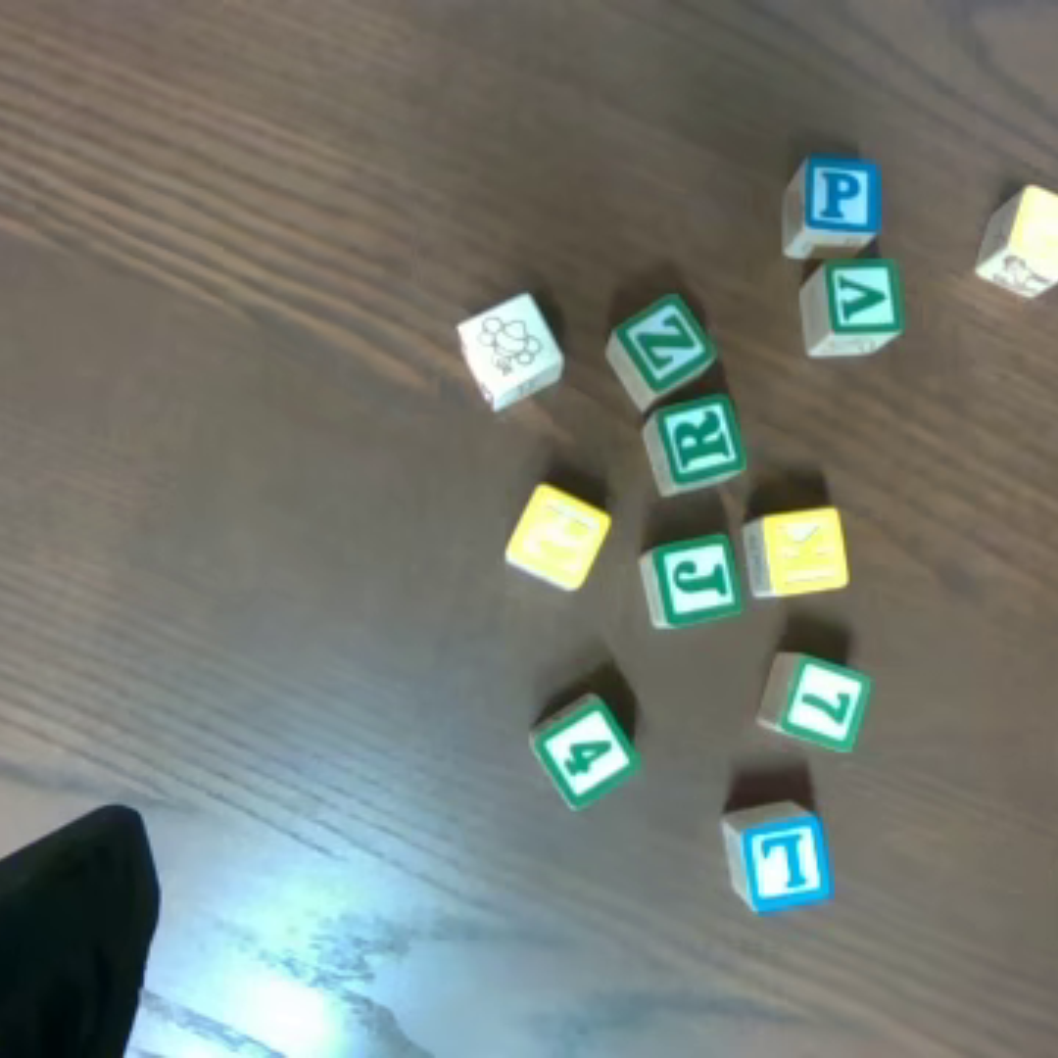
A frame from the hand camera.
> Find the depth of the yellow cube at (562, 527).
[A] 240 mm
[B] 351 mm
B
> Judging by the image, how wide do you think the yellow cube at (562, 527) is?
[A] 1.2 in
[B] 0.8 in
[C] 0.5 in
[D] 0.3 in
A
